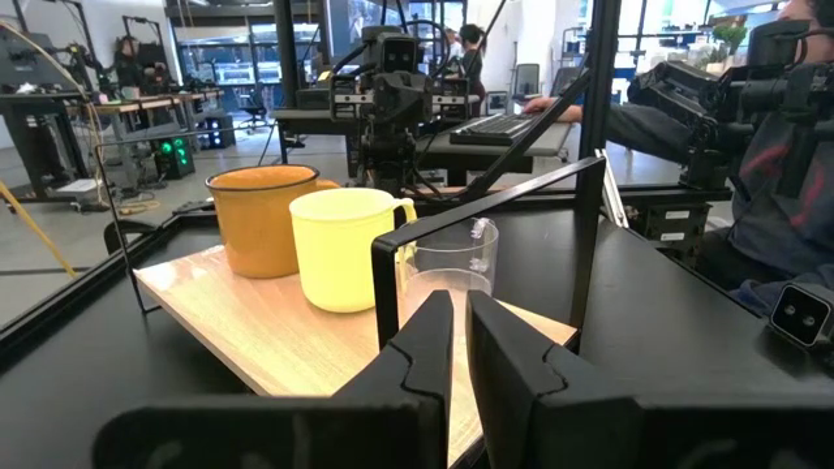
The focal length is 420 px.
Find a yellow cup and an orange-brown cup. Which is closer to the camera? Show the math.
Yellow cup: pixel (329, 265), depth ≈ 34.1 cm
Orange-brown cup: pixel (256, 190), depth ≈ 39.7 cm
Comparison: 34.1 < 39.7
Closer to the camera: yellow cup
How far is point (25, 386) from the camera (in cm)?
36.4
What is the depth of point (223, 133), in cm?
512.3
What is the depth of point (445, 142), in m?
1.082
